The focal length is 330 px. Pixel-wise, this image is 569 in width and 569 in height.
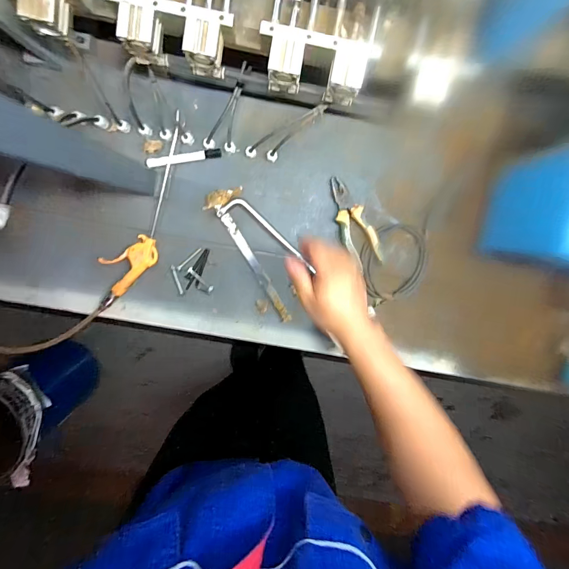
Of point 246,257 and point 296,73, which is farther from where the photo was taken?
point 246,257

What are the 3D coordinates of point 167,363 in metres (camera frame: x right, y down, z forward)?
(-0.476, 0.323, 1.352)

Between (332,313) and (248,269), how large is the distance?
292 millimetres

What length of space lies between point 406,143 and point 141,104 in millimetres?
473

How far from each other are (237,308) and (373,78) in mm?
484

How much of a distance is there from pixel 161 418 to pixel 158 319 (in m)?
0.817

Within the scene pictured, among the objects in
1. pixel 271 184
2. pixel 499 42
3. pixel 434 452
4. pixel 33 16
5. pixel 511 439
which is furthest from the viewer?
pixel 511 439

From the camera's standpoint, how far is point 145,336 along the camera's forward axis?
131.0 cm

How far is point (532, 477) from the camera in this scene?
1028mm

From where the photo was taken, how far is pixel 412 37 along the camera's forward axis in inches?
19.39

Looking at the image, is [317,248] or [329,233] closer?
[317,248]

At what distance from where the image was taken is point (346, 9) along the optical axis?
1.512 feet

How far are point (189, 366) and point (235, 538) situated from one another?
3.819 feet

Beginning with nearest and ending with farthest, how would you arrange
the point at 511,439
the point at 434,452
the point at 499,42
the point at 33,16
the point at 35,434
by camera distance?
the point at 434,452, the point at 33,16, the point at 499,42, the point at 35,434, the point at 511,439

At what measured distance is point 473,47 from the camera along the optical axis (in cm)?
47.7

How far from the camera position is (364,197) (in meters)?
0.648

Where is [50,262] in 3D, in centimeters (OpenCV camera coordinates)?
(-47.2, -4.4, 66.9)

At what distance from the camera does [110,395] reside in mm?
1245

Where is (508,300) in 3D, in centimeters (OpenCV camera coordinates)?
(52.3, 3.8, 77.5)

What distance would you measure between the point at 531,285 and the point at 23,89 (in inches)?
41.41

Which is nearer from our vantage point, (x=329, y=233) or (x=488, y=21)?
(x=488, y=21)

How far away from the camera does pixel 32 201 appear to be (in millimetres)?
604

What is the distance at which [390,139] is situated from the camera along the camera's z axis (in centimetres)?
59.5
